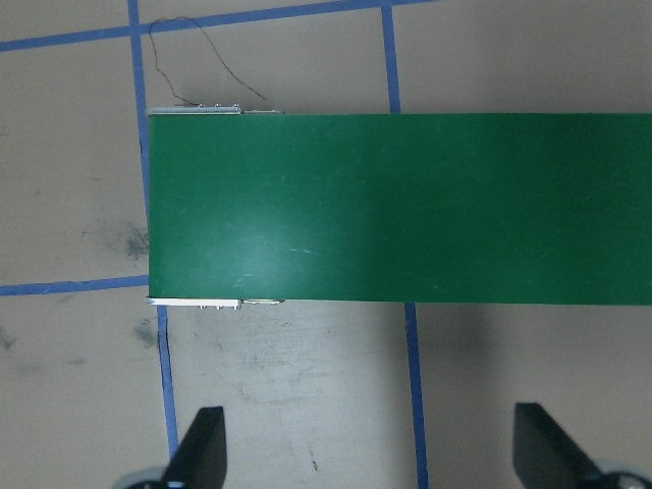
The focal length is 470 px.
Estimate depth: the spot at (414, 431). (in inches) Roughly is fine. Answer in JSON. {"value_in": 18}
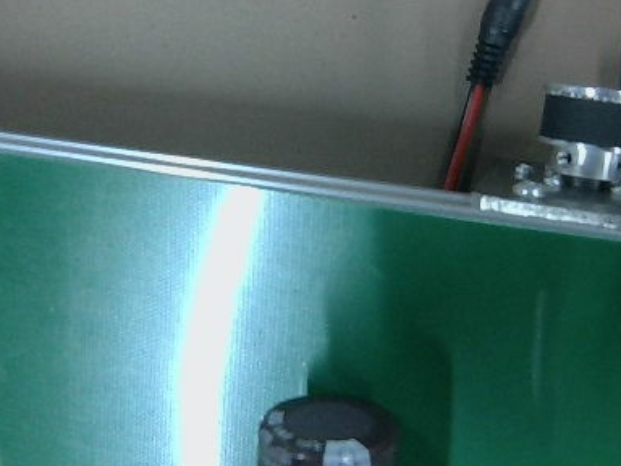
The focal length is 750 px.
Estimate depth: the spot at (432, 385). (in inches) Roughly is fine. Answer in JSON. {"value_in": 7}
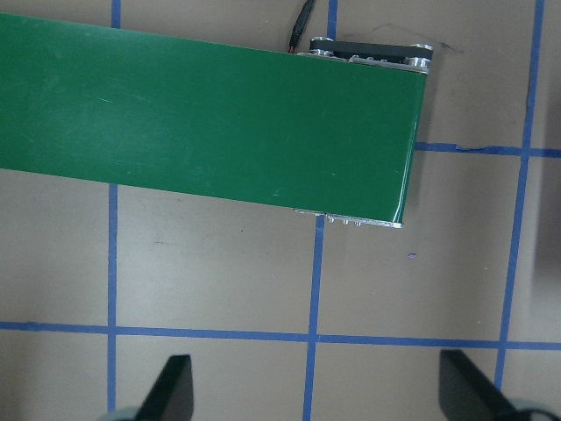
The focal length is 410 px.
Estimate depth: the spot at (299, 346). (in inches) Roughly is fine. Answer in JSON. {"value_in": 20}
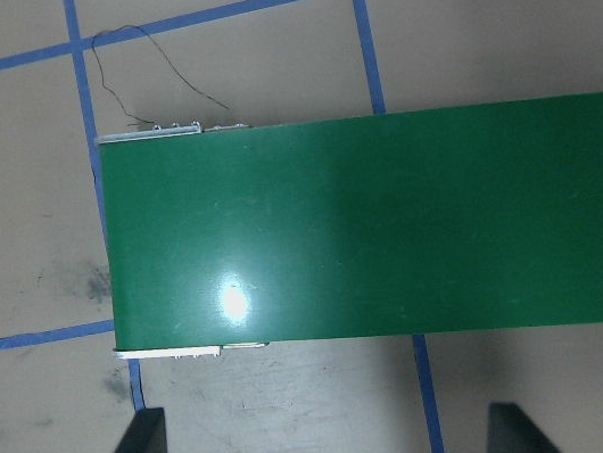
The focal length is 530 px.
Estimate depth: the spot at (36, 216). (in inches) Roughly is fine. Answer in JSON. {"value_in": 18}
